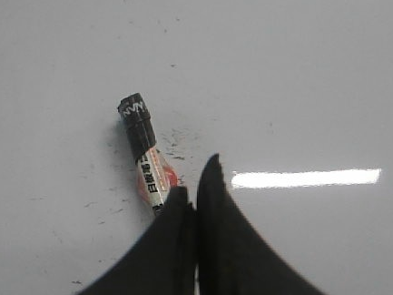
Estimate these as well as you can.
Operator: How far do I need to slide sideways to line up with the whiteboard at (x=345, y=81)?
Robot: Right: 11.6 cm
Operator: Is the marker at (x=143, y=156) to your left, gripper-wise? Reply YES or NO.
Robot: YES
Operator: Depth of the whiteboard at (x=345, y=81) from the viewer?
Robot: Approximately 34.8 cm
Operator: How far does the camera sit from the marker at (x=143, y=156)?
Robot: Approximately 31.2 cm
